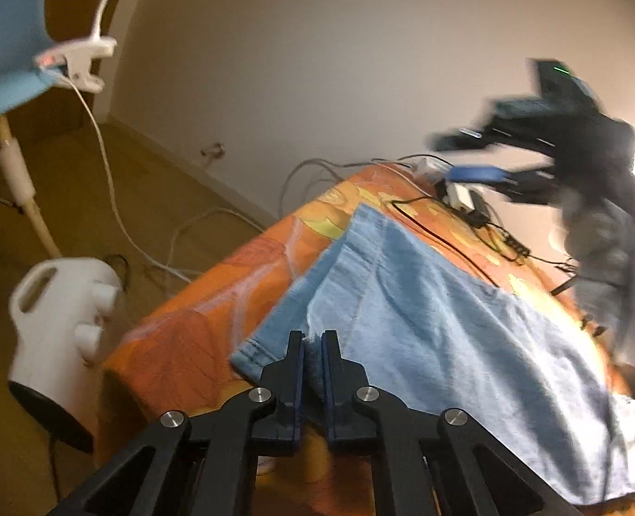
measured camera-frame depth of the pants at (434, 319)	7.3 inches
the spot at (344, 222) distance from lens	10.2 inches
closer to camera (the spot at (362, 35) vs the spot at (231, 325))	the spot at (231, 325)
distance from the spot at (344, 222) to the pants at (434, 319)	4.7 inches
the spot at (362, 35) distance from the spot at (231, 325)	23.6 inches
